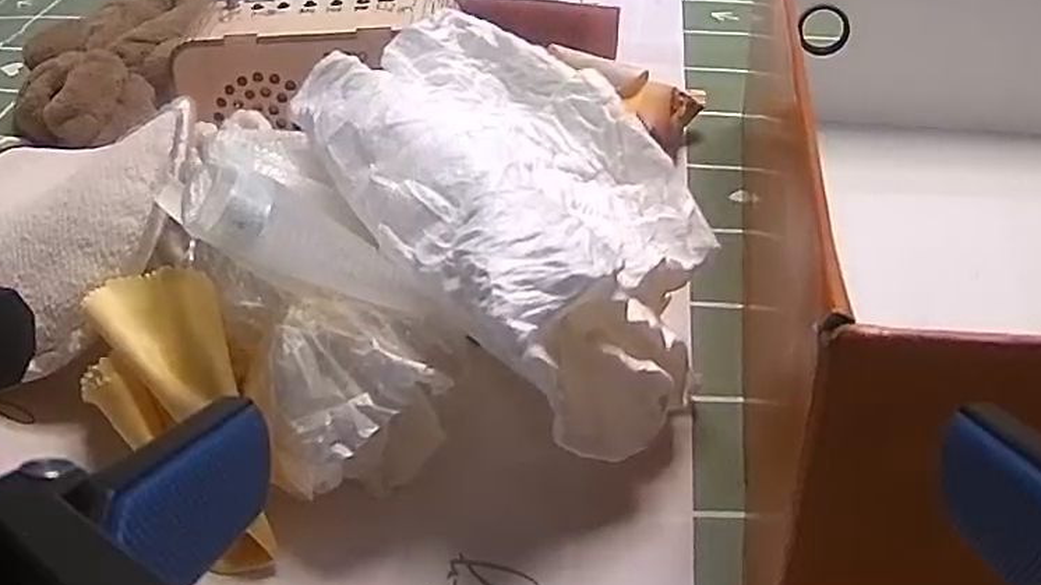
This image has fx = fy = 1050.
In distance from the camera, the brown plush toy compared with the white crinkled cloth at <497, 168> is farther.
Horizontally in the image, the white crinkled cloth at <497, 168> is, relative to the brown plush toy, to the right.
the on-screen vertical direction for getting the white crinkled cloth at <497, 168> to the brown plush toy is up
